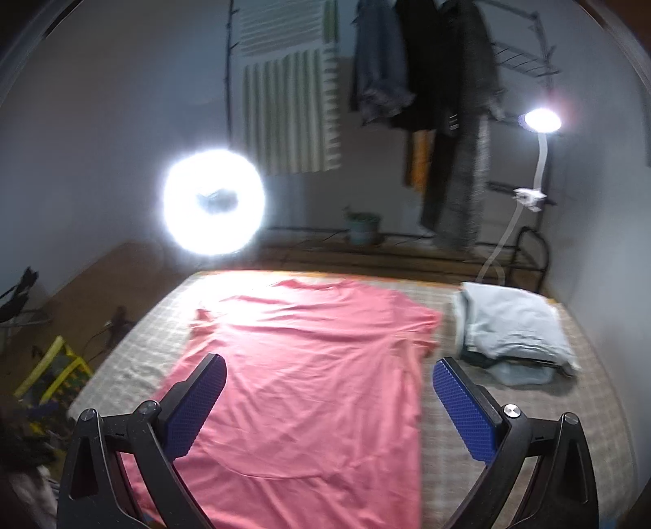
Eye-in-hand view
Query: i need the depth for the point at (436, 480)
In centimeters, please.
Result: About 21.8cm.
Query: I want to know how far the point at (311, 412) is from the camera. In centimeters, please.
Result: About 32.1cm.
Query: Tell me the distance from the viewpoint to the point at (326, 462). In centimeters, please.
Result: About 25.5cm.
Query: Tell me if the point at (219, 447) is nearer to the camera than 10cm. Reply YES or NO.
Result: NO.
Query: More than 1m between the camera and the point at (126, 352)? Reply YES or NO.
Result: NO.
